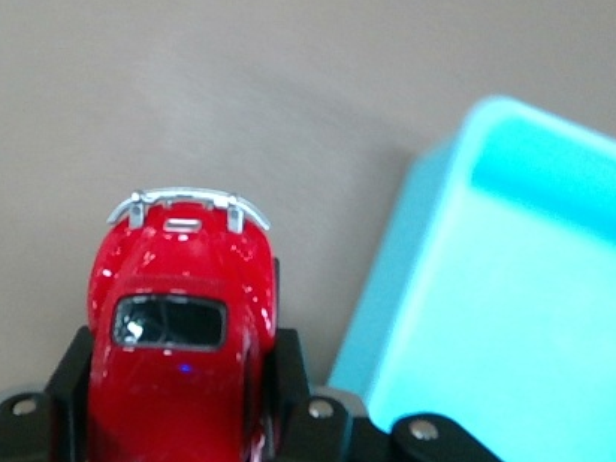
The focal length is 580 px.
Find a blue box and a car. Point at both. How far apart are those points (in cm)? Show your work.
Blue box: pixel (530, 310), depth: about 31.0 cm
Car: pixel (184, 284), depth: about 12.5 cm
Difference in the image plane: about 18.1 cm
Depth difference = 31.0 - 12.5 = 18.5 cm
Total distance = sqrt(difference in the image plane^2 + depth difference^2) = sqrt(18.1^2 + 18.5^2) = 25.9 cm
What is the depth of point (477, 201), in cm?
31.7
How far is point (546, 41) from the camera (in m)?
0.328
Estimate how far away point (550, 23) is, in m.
0.329
